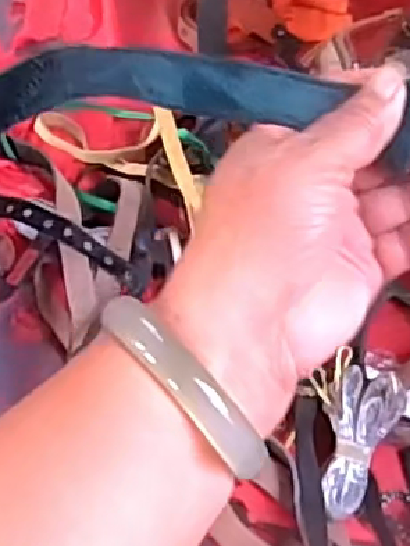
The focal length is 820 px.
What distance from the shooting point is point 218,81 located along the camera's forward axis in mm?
312

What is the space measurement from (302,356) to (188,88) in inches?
4.43

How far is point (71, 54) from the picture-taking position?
324 mm

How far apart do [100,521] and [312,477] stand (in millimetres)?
537

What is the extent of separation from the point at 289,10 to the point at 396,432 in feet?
1.727

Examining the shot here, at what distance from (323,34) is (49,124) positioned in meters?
0.348

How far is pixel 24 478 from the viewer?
24.7cm

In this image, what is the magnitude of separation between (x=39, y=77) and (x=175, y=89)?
61mm

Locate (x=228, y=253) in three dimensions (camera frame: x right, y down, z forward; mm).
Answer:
(8, -6, 262)

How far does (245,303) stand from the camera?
0.256 m

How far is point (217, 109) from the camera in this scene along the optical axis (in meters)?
0.312

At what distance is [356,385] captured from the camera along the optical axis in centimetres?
77.8

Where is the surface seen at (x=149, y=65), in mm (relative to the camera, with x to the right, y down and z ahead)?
(-21, -80, 316)

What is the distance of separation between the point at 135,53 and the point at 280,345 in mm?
131

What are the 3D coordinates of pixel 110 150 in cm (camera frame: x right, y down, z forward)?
(-10.4, -13.5, 90.9)

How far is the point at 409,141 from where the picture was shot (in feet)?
0.977

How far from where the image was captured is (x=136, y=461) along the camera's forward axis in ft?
0.808

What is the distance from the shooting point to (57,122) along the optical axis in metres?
0.936
